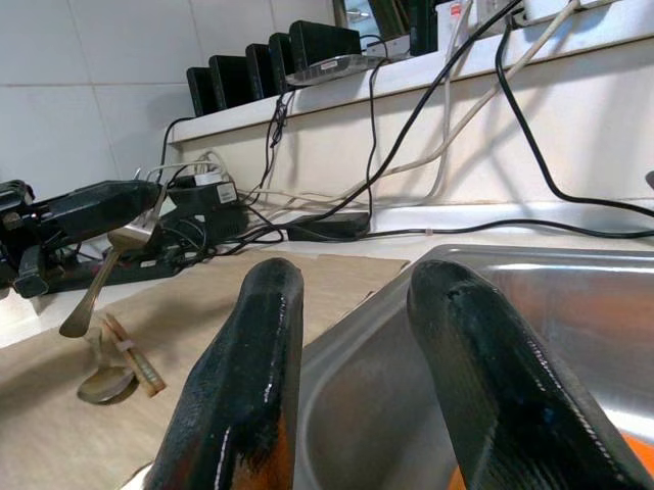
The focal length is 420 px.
> Can you tell me whether the surface at <60, 253> or the surface at <401, 191> is closer to the camera?
(A) the surface at <60, 253>
(B) the surface at <401, 191>
A
> Depth of the surface at <183, 238> from the viewer?
(A) 0.324 meters
(B) 0.700 meters
(C) 0.476 meters
B
> What depth would a depth sensor at the camera report for the surface at <302, 236>?
(A) 2.107 meters
(B) 0.676 meters
(C) 1.442 meters
(D) 0.987 meters
B
> what is distance of the surface at <191, 286> to the camera
(A) 0.560 meters
(B) 0.820 meters
A
> How far is the surface at <194, 189> from where the picture was taken?
(A) 0.383 meters
(B) 0.760 meters
B
> Distance of the surface at <142, 266> from camera < 0.4 meters?
(A) No
(B) Yes
A
> distance from the surface at <60, 253> to the surface at <302, 236>?
(A) 0.108 meters
(B) 0.429 meters
(C) 0.215 meters
(D) 0.857 meters
B
